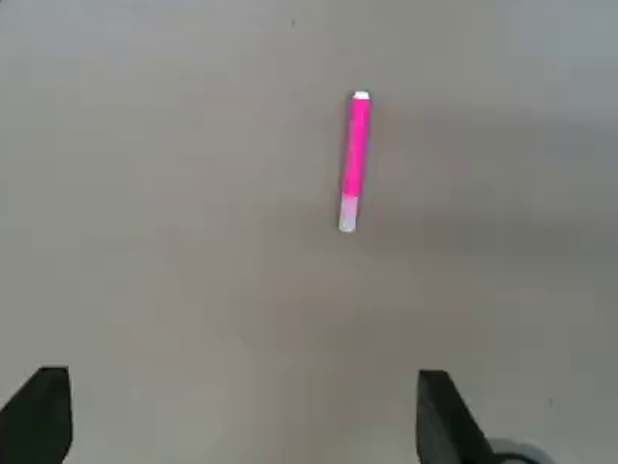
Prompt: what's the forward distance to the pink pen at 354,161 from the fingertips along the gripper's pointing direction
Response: approx. 0.401 metres

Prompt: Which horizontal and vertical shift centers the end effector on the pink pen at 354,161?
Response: 0.072 metres right, then 0.025 metres up

